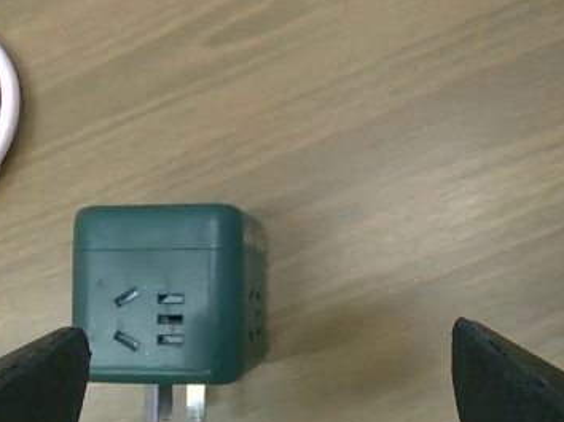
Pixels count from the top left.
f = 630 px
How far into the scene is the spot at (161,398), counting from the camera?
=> approximately 21.6 centimetres
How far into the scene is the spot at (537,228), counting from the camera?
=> approximately 24.4 centimetres
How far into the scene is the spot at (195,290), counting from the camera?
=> approximately 19.7 centimetres
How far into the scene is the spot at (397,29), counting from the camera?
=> approximately 26.2 centimetres
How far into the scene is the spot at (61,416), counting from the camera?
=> approximately 13.3 centimetres
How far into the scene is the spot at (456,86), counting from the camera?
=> approximately 25.6 centimetres
